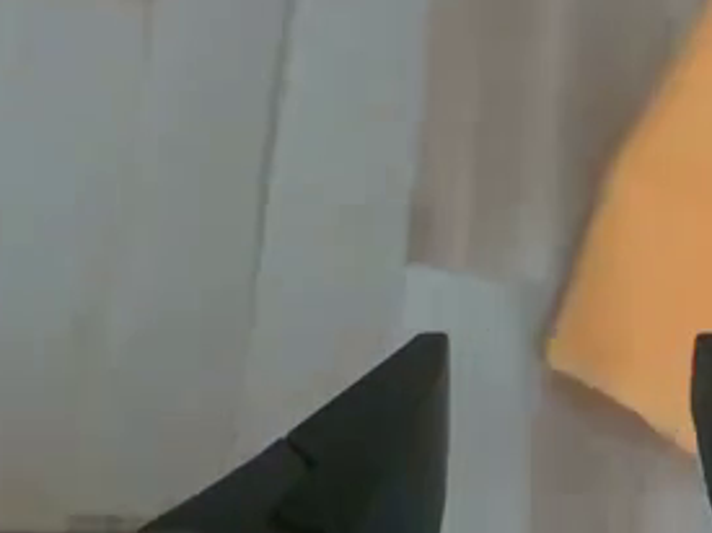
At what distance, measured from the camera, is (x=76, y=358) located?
10.32 inches

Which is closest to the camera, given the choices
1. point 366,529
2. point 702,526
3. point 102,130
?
point 366,529

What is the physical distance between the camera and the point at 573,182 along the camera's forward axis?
264 millimetres

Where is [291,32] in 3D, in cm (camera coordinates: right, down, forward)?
(-2.0, -7.5, 27.3)

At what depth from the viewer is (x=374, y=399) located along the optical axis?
0.085 m

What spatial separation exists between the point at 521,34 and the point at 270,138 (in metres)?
0.088

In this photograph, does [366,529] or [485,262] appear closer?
[366,529]

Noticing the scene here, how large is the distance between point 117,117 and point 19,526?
121mm

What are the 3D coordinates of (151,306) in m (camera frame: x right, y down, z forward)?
(-0.059, 0.011, 0.263)

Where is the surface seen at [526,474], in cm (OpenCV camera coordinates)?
(5.2, 6.3, 25.3)

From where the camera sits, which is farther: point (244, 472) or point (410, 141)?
point (410, 141)

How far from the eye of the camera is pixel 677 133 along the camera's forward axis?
0.264 metres

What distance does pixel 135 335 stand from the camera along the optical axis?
0.262 m

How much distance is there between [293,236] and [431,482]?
7.10 inches

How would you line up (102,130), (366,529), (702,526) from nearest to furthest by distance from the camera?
(366,529) → (702,526) → (102,130)

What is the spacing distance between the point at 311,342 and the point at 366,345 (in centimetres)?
1.6

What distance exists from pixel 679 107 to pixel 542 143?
0.049m

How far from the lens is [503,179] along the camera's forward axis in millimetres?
264

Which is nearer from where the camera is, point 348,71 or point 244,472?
point 244,472

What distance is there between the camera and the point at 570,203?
263mm

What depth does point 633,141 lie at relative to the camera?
26.4 cm

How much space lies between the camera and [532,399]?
0.256 metres

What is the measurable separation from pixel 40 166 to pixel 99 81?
1.24 inches
